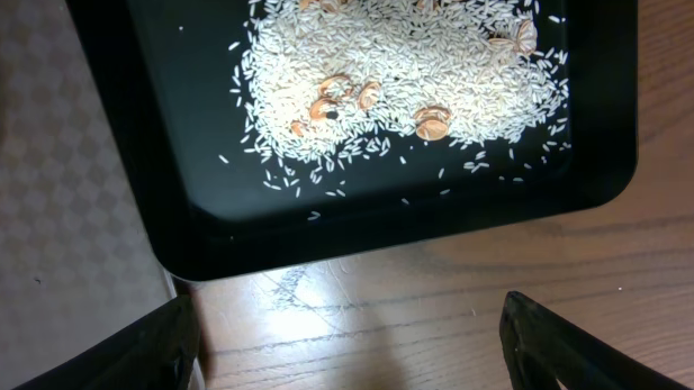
### how far away is the point at (71, 191) from the point at (335, 101)
Use inches. Answer in a sentence.
The point at (71, 191) lies at a distance from the point at (335, 101) of about 7.1 in.

### how far away is the point at (678, 102) from the point at (646, 116)
Use inches. Answer in a sentence.
The point at (678, 102) lies at a distance from the point at (646, 116) of about 0.8 in.

### how far away is the point at (243, 317) from the point at (487, 171)
Use inches. Answer in a sentence.
The point at (243, 317) lies at a distance from the point at (487, 171) of about 7.7 in.

### whether the point at (243, 317) is farther from the viewer than the point at (335, 101)
Return a boolean.
True

### Estimate how far from the lens the point at (646, 116) is. Use inches. Answer in a sentence.
Looking through the camera, the point at (646, 116) is about 9.2 in away.

